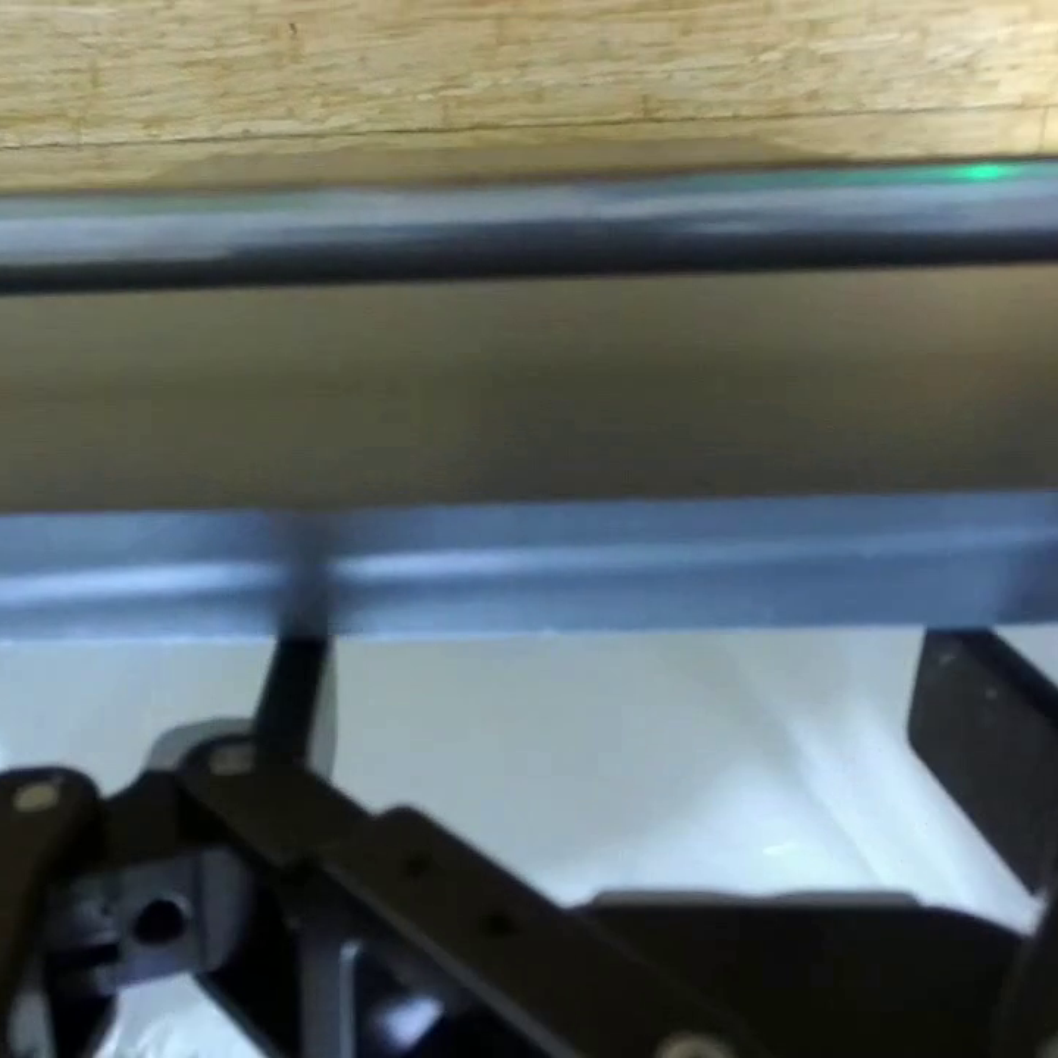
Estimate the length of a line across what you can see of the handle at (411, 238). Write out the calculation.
Actual span ≈ 1.3 cm
Opposite edges: (409, 189), (413, 280)
Apparent span = √((413 − 409)² + (280 − 189)²) = 91 px
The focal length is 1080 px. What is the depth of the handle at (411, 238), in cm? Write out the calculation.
Depth = focal length × actual span / apparent span = 1080 × 1.3 / 91 = 15.4 cm
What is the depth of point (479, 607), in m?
0.141
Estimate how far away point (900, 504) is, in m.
0.133
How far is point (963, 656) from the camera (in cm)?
14.7
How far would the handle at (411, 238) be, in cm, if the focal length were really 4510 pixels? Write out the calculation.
Depth = focal length × actual span / apparent span = 4510 × 1.3 / 91 = 64.4 cm
